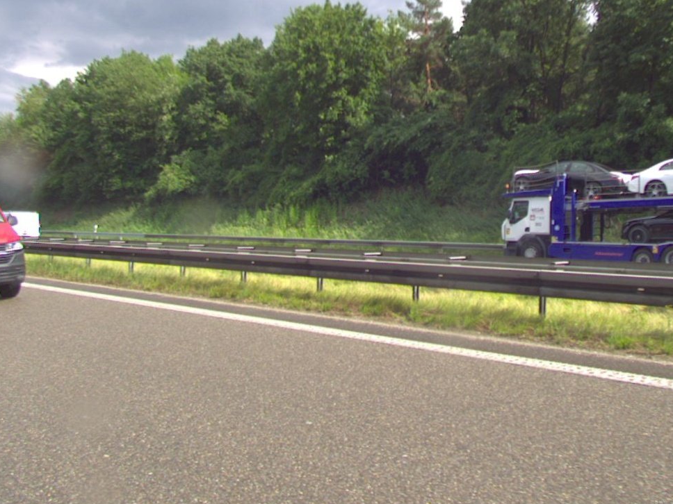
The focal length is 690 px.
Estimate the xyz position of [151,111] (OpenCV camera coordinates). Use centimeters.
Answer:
(-1745, -1301, 6631)

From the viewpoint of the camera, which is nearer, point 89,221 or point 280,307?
point 280,307

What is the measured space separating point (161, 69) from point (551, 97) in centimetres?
4983

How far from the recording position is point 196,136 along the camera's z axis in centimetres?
6563

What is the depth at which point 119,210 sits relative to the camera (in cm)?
7075

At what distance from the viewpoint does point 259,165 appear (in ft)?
185

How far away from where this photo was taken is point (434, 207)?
4261cm

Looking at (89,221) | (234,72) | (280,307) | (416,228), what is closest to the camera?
(280,307)

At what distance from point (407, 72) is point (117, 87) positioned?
28.5 m

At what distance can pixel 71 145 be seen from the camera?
260 feet

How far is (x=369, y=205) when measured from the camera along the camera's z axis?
152 feet

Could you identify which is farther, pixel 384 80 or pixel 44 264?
pixel 384 80

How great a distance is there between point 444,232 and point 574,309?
29.5 m

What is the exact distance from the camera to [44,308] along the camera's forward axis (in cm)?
1096

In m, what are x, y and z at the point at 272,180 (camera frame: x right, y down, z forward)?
(-5.03, -5.49, 54.87)

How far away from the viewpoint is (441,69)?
56.9 meters

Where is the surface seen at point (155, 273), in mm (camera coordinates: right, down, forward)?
(-3739, 424, 14827)

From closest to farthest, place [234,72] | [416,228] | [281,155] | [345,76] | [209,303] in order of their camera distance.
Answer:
[209,303]
[416,228]
[345,76]
[281,155]
[234,72]

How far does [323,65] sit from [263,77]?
35.8ft

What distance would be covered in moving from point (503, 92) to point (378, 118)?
939 cm

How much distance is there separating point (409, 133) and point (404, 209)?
493cm

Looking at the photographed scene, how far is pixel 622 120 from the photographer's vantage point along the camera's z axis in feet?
111

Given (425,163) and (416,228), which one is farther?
(425,163)
